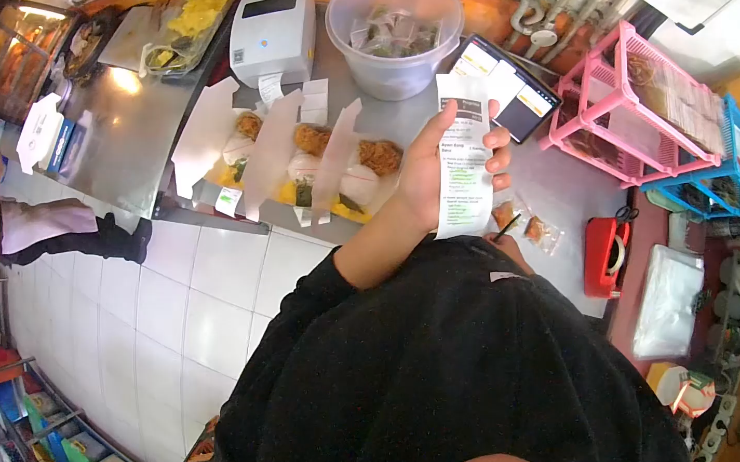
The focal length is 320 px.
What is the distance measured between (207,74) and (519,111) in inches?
30.06

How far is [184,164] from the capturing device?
1.910ft

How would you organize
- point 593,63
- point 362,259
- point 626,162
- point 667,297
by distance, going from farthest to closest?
point 626,162
point 667,297
point 593,63
point 362,259

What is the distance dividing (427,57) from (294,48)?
0.953ft

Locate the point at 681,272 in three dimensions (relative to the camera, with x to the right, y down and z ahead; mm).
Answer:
(844, 110, 556)

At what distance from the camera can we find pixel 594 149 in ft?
2.087

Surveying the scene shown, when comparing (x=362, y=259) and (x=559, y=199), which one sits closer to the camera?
(x=362, y=259)

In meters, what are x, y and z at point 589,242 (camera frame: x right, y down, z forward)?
(0.530, 0.025, 0.642)

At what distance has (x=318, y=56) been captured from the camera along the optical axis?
724 millimetres

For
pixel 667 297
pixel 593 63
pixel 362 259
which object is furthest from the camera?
pixel 667 297

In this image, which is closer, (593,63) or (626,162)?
(593,63)

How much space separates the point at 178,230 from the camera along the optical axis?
1551 mm

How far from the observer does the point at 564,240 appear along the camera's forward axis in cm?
67.0

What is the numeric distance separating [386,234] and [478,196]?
108mm

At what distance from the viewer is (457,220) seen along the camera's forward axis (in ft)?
1.011

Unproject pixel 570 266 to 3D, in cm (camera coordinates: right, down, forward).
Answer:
(48.7, 8.7, 66.7)

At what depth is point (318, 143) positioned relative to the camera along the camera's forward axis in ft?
2.104

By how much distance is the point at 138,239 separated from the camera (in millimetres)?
1480

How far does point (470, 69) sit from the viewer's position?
0.630m

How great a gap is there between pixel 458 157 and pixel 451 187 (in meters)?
0.031

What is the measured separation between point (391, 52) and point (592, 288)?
2.404 feet

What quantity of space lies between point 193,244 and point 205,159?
1.118 metres

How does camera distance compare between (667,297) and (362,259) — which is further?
(667,297)
